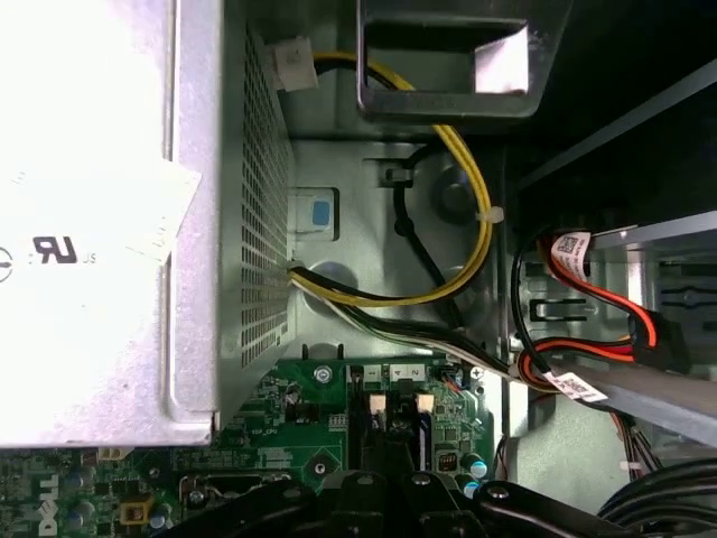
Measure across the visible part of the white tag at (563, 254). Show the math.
Real span ≈ 1.2 cm
Edges: (551, 253), (584, 256)
Span in pixels = √((584 − 551)² + (256 − 253)²) = 33 px
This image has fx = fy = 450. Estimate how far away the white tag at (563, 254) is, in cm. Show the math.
Distance from the camera = focal length × real span / span in pixels = 450 × 1.2 / 33 = 16.4 cm
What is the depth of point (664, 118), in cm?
12.3
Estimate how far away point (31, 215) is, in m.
0.065
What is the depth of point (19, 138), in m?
0.066
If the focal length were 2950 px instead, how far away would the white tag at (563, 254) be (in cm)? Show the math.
Distance from the camera = focal length × real span / span in pixels = 2950 × 1.2 / 33 = 107.3 cm
